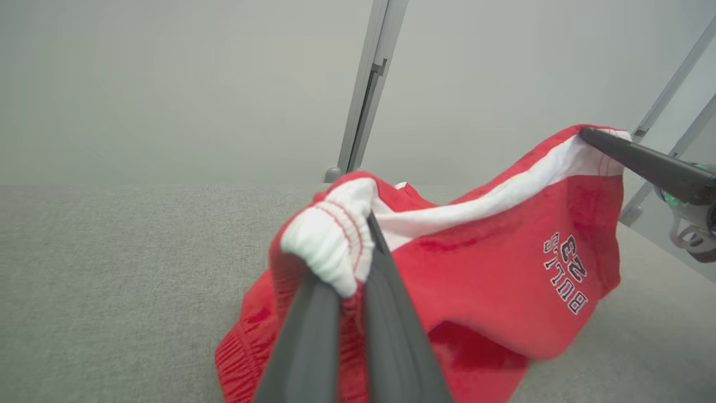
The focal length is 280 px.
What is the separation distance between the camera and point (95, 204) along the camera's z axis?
24.2cm

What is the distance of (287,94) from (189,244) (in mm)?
392

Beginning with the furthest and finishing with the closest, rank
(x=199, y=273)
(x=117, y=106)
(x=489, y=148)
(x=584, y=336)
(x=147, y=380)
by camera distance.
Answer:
1. (x=489, y=148)
2. (x=117, y=106)
3. (x=584, y=336)
4. (x=199, y=273)
5. (x=147, y=380)

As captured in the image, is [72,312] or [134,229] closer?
[72,312]

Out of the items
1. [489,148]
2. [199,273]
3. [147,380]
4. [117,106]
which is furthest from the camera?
[489,148]

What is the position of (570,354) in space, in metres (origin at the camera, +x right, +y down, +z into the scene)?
(0.177, 0.132, 0.221)

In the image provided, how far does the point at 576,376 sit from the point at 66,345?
1.134 feet

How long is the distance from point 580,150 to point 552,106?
0.71 metres

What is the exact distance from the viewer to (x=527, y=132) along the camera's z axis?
801 millimetres

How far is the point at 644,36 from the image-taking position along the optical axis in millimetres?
726

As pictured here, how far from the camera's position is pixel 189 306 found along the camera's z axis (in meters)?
0.18

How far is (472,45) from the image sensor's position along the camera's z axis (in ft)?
1.95

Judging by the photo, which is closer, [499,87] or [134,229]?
[134,229]

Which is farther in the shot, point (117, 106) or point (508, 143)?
point (508, 143)

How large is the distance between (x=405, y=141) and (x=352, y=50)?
0.25m

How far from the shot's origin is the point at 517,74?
673 millimetres

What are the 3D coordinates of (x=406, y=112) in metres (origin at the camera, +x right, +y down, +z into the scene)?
(0.112, -0.195, 0.641)

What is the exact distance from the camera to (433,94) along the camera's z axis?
2.079 feet

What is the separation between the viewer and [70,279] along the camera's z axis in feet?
0.57

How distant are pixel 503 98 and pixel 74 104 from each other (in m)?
0.90

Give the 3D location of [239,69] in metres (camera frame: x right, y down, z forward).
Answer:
(-0.214, -0.226, 0.485)

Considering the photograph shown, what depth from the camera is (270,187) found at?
0.34 meters

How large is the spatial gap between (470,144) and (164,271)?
747 millimetres
